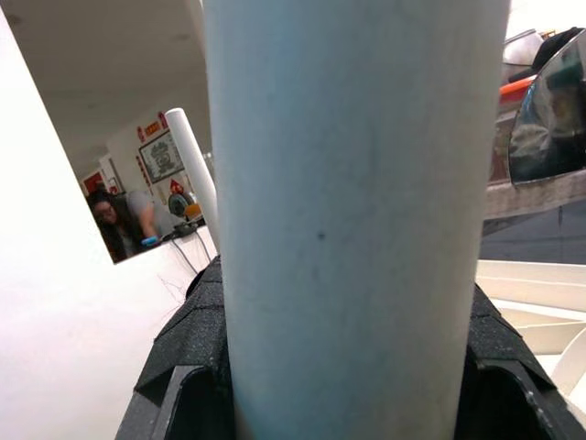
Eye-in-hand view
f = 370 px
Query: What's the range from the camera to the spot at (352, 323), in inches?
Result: 2.2 inches
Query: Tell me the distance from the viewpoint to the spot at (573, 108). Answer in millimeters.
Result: 983 millimeters
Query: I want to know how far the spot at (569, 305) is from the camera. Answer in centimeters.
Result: 42.9 centimeters
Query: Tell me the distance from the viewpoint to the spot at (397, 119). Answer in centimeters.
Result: 5.0 centimeters
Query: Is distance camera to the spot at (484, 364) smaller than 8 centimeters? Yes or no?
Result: Yes
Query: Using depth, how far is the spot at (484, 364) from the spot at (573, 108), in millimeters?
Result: 1208 millimeters
